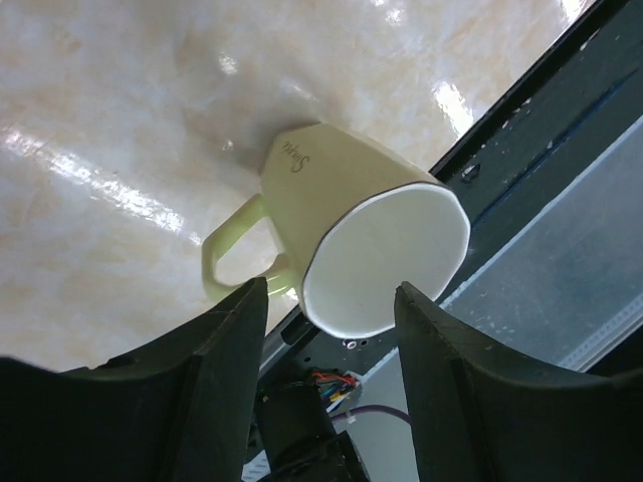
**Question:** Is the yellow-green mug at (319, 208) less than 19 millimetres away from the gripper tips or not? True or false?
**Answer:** false

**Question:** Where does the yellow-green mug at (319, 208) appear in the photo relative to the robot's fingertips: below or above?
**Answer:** above

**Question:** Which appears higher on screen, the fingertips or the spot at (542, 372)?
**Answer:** the fingertips

